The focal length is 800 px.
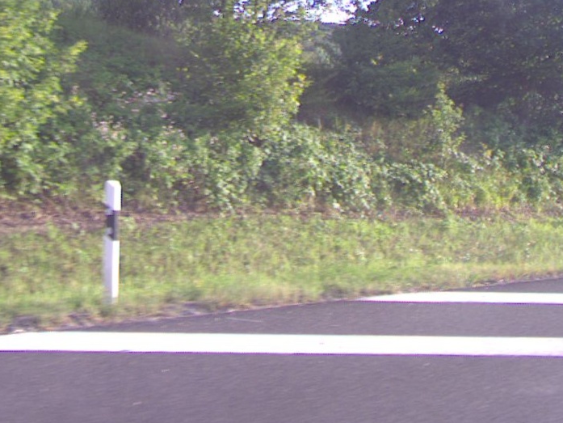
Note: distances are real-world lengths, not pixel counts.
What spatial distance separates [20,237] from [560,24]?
12.2m

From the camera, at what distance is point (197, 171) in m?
11.2

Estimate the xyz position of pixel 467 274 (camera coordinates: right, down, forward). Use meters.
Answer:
(1.95, 0.64, 9.35)

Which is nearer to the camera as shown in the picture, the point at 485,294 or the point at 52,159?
the point at 485,294

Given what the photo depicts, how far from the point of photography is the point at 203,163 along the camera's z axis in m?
11.3

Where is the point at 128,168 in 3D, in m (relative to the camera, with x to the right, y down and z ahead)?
(-2.09, -0.54, 10.65)

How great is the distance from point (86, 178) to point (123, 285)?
3.28 m

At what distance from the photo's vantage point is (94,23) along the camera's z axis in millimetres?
13942

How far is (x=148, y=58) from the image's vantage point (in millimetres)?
13210

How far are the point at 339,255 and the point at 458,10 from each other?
9669mm

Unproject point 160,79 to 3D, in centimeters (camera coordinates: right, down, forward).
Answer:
(-195, -203, 1262)

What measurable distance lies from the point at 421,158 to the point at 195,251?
5886mm

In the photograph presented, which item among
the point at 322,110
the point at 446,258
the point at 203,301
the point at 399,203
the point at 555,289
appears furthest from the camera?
the point at 322,110

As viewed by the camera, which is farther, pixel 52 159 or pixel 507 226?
pixel 507 226

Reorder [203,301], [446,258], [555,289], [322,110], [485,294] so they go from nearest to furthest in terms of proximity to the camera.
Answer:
[203,301] < [485,294] < [555,289] < [446,258] < [322,110]

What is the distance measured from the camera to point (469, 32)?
56.1 feet

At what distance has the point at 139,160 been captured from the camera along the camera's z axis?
10.7 metres

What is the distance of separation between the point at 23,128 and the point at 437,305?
5308 millimetres

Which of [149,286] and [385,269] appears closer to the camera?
[149,286]

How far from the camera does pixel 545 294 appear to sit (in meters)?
8.31

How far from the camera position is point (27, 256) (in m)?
8.40

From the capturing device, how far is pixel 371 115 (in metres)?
15.8

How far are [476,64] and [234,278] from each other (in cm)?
1239
